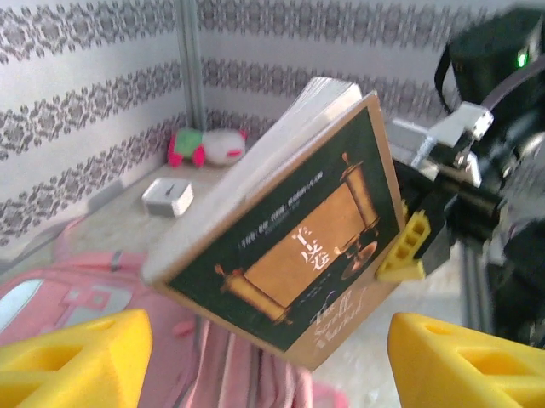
<question>Give me the range from the camera to the spot at (23, 47). Measure in mm.</question>
<answer>518</answer>
<question>Looking at this photo, would you say the spot at (453, 135) is nearer to the camera than the spot at (435, 26)?</question>
<answer>yes</answer>
<question>How far off is the spot at (232, 317) from whoever took this picture? Measure in mm.</question>
<answer>203</answer>
